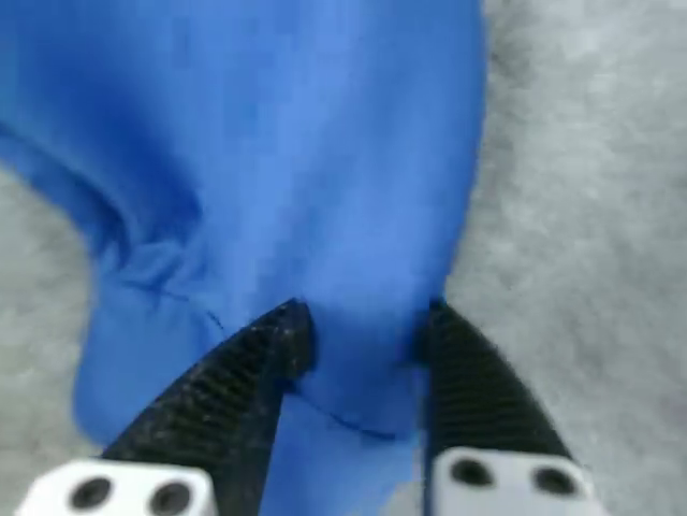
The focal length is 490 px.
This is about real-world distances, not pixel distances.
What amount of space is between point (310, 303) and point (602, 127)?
0.293ft

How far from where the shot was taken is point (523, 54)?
0.122 meters

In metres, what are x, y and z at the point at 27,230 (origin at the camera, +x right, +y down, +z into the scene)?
(-0.091, -0.006, 0.144)

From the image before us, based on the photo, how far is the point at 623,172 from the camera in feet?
0.426

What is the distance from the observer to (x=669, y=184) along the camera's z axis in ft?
0.427

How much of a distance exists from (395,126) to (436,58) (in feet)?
0.056

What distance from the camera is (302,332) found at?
0.126m

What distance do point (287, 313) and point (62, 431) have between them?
10.0 centimetres

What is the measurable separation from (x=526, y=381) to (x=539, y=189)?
2.31 inches

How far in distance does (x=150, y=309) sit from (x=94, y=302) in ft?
0.057

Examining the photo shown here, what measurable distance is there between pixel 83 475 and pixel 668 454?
16.7 cm

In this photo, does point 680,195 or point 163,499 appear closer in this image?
point 163,499

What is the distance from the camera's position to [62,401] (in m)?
0.163

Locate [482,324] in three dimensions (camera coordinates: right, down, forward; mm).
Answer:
(43, 21, 144)

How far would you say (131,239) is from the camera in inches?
5.81

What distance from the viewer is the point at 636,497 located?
0.525ft

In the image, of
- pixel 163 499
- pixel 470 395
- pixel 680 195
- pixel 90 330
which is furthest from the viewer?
pixel 90 330

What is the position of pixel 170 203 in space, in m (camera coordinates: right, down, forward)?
(-0.049, -0.014, 0.143)

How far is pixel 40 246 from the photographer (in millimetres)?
146

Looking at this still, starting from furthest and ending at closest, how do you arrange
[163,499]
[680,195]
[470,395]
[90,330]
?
[90,330] → [680,195] → [470,395] → [163,499]

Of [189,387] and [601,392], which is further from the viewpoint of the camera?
[601,392]

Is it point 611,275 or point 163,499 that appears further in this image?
point 611,275

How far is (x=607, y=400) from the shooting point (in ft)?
0.490
